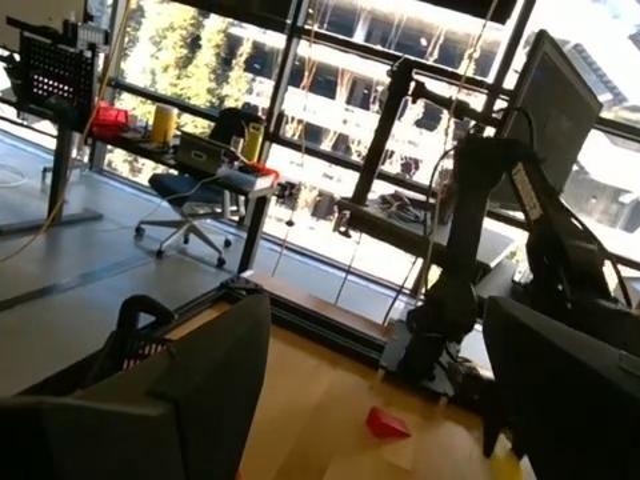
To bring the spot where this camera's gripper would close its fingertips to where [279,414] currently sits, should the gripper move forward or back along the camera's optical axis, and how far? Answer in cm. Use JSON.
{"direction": "forward", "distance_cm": 45.4}

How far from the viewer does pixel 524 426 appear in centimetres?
8.6

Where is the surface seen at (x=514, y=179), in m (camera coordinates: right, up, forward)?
(0.277, 0.087, 0.606)

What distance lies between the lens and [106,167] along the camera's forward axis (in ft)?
13.147

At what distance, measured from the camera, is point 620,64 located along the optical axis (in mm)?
2908

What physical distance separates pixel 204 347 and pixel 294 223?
3.599m

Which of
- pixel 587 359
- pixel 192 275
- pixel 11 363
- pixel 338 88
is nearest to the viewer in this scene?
pixel 587 359

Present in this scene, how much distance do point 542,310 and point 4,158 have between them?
4674 millimetres

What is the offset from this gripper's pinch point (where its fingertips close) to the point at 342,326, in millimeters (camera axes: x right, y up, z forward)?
(28, -141, 695)

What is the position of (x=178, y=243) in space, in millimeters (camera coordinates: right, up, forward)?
(-1087, -26, 3342)

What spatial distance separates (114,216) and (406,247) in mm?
2930

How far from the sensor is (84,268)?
2588 mm

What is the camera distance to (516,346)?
0.087 metres

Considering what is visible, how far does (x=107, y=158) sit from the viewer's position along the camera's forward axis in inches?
156.74

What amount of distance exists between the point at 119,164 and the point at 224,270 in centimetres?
165.2

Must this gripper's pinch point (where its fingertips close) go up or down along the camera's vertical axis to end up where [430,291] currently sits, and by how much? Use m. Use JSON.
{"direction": "down", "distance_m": 0.064}

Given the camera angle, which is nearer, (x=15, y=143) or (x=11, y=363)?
(x=11, y=363)

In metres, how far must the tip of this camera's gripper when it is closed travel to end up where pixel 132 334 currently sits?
0.514

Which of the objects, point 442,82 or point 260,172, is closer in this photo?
point 260,172

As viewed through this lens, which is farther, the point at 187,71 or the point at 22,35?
the point at 187,71

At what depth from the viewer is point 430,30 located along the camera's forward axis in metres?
3.135

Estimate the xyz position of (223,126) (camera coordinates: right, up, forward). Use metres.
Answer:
(-0.657, 0.777, 2.966)

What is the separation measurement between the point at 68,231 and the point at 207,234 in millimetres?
944

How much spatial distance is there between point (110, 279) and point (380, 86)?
2.342 meters

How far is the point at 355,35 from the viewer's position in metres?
3.297

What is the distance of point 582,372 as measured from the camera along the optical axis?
0.221ft

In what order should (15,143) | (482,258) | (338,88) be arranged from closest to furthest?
(482,258) < (338,88) < (15,143)
